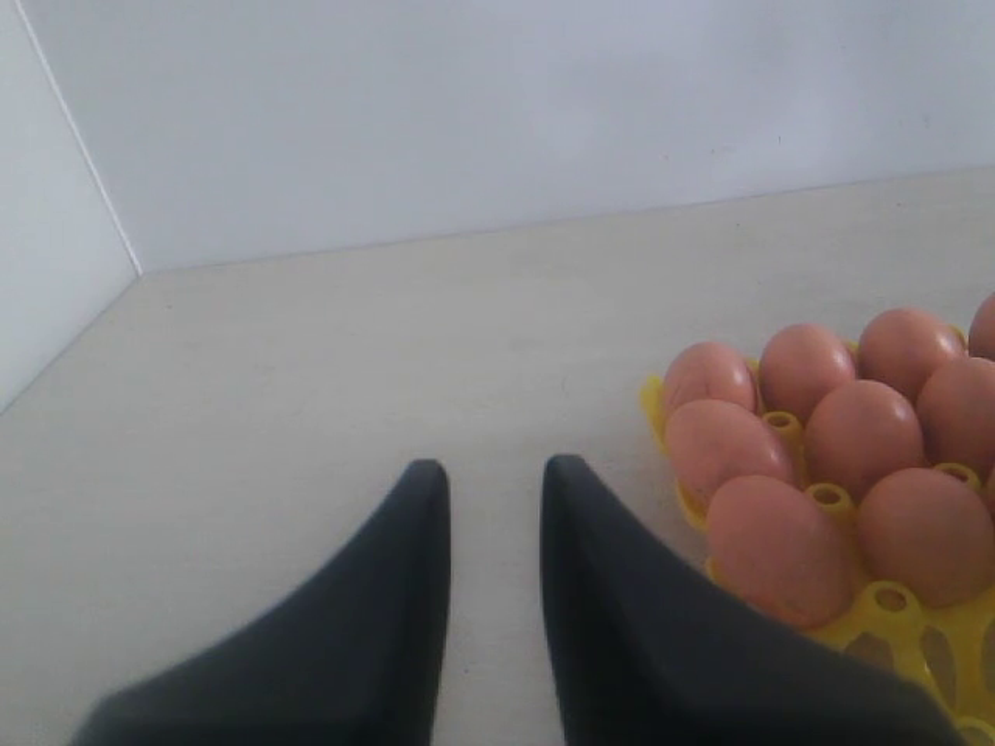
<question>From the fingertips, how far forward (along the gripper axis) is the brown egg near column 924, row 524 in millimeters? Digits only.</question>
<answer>112</answer>
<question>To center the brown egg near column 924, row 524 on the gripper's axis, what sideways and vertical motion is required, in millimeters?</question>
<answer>right: 137; down: 72</answer>
